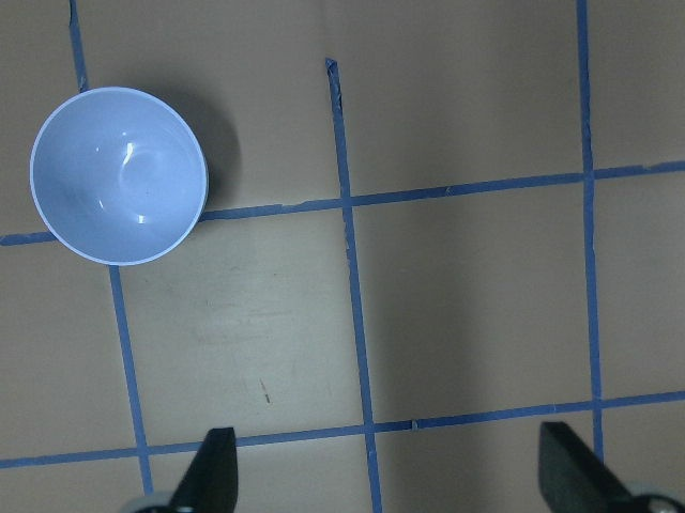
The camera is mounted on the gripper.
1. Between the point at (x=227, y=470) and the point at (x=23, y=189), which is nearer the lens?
the point at (x=227, y=470)
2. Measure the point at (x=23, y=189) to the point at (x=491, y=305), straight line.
48.3cm
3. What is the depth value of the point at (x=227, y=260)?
50.0cm
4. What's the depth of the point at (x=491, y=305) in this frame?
50.8cm
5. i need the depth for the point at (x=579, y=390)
52.0cm
